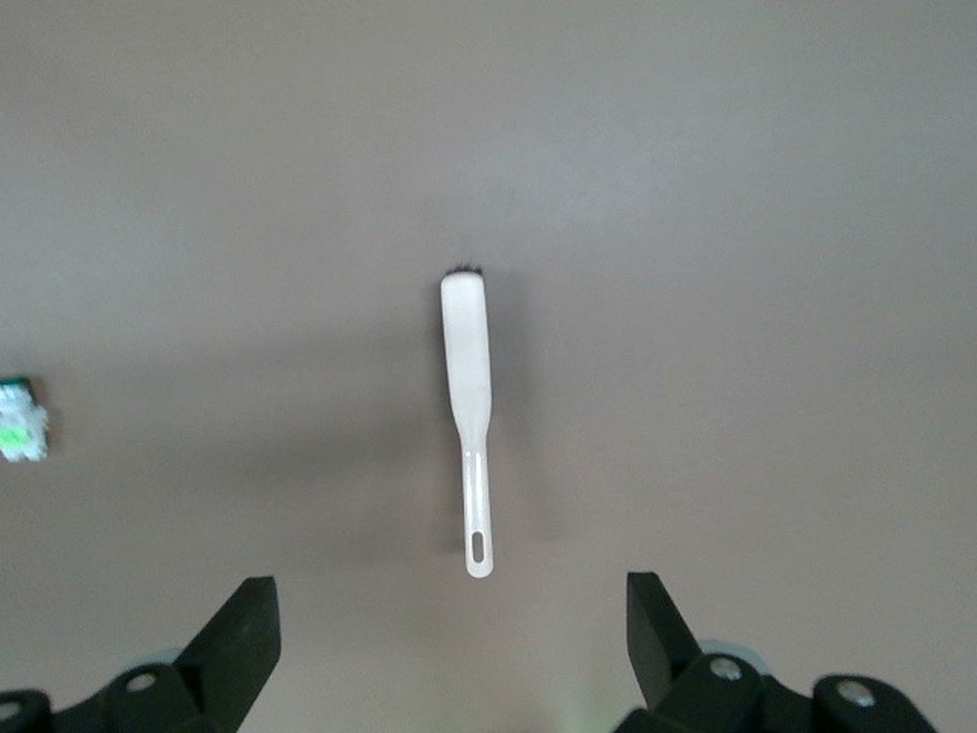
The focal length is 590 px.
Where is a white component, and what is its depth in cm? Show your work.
Position in the image: (463, 289)
Endpoints: (460, 270), (486, 575)
Apparent size = √((486 - 460)² + (575 - 270)²) = 306 px
Real size ≈ 29.3 cm
Depth = focal length × real size / apparent size = 590 × 29.3 / 306 = 56.5 cm
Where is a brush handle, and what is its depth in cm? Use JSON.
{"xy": [480, 561], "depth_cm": 58.9}
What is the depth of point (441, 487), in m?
0.604
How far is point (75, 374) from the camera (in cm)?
58.1
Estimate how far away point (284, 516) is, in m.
0.612
